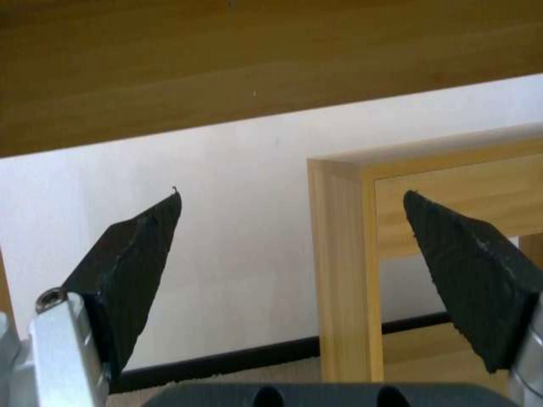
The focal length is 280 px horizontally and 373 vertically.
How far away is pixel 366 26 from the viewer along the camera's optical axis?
0.499 meters

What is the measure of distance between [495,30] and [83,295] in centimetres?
69.8

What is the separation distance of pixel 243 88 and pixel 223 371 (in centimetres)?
66.0

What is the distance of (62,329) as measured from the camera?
61mm

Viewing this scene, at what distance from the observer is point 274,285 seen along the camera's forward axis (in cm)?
85.0

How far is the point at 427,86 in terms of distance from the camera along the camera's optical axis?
52.7cm

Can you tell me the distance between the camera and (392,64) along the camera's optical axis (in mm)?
512

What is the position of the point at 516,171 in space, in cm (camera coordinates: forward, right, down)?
(32.9, 29.9, -3.0)

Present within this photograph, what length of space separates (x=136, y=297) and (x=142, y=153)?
78.2 cm

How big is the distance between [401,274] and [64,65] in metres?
0.927

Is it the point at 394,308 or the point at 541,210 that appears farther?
the point at 394,308

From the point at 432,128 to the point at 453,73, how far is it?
30.8 cm

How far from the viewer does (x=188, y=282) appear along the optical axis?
0.836m

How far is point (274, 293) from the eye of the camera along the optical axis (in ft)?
2.798

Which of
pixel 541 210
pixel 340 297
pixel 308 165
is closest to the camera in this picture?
pixel 541 210

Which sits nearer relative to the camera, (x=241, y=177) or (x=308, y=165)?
(x=308, y=165)

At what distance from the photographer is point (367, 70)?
1.674 ft

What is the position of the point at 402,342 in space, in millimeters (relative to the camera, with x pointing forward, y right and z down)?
(715, 345, 271)

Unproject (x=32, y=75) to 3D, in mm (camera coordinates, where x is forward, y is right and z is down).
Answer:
(485, -424, -173)

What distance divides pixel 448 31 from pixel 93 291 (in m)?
0.634

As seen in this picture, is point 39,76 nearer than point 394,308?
Yes

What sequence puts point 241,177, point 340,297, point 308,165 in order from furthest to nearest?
1. point 241,177
2. point 308,165
3. point 340,297

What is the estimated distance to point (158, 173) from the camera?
0.794 meters
